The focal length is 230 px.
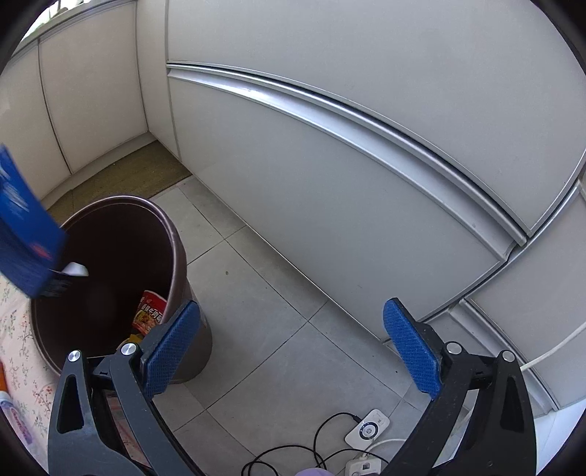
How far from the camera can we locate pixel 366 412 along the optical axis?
35.1cm

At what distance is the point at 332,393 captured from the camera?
0.376m

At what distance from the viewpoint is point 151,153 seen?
2.602ft

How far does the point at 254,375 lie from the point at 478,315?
1.303 feet

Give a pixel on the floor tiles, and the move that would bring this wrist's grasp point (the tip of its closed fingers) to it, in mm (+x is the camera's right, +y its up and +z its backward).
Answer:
(256,352), offset (-75, -193, -287)

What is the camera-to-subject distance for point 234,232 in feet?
1.943

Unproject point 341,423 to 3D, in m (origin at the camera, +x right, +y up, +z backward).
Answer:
(0.098, -0.370, -0.336)

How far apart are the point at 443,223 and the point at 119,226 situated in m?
0.418

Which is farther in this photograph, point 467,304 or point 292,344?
point 292,344

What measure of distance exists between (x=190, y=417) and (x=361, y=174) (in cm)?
50.7

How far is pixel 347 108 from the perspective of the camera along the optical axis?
18.9cm

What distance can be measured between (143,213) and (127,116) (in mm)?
775

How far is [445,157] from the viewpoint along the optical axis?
0.148 metres

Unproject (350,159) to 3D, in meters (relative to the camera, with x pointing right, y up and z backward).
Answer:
(0.060, 0.083, -0.222)

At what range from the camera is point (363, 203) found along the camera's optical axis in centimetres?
24.2

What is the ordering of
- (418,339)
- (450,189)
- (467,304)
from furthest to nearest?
(467,304) → (450,189) → (418,339)

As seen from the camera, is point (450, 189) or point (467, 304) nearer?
point (450, 189)

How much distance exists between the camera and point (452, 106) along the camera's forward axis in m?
0.119
